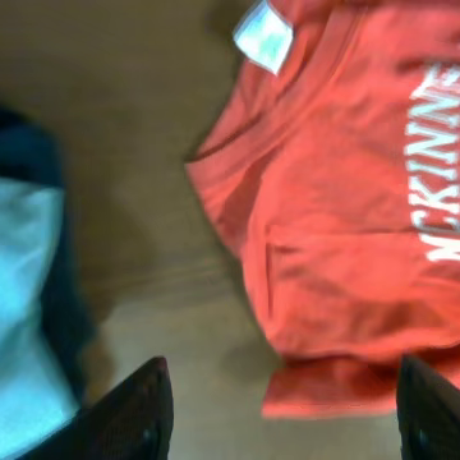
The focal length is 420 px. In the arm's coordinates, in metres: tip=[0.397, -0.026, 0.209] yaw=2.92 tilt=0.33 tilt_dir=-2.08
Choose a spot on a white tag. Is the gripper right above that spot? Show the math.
White tag: pixel (262, 36)
Where the gripper would land: (257, 235)
Offset right in the picture ≈ 0.003 m
Offset up in the picture ≈ 0.139 m
Picture right, in the arm's axes = (cos(yaw), sin(yaw)) = (cos(2.92), sin(2.92)) = (-0.976, 0.220)
Picture up, in the arm's axes = (-sin(yaw), cos(yaw)) = (-0.220, -0.976)
Move = offset right × picture right + offset up × picture up = 0.003 × (-0.976, 0.220) + 0.139 × (-0.220, -0.976) = (-0.034, -0.135) m
New position = tip + move = (0.397, -0.026) + (-0.034, -0.135) = (0.363, -0.161) m
Length of the move = √((-0.034)² + (-0.135)²) = 0.139 m
Lined up (within 0.02 m)? 0.139 ≥ 0.02, so no
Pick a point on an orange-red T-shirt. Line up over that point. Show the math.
Orange-red T-shirt: pixel (444, 176)
Where the gripper would land: (257, 235)
Offset right in the picture ≈ 0.143 m
Offset up in the picture ≈ 0.046 m
Picture right, in the arm's axes = (cos(yaw), sin(yaw)) = (cos(2.92), sin(2.92)) = (-0.976, 0.220)
Picture up, in the arm's axes = (-sin(yaw), cos(yaw)) = (-0.220, -0.976)
Move = offset right × picture right + offset up × picture up = 0.143 × (-0.976, 0.220) + 0.046 × (-0.220, -0.976) = (-0.150, -0.013) m
New position = tip + move = (0.397, -0.026) + (-0.150, -0.013) = (0.247, -0.039) m
Length of the move = √((-0.150)² + (-0.013)²) = 0.151 m
Lined up before the move (within 0.02 m)? 0.151 ≥ 0.02, so no
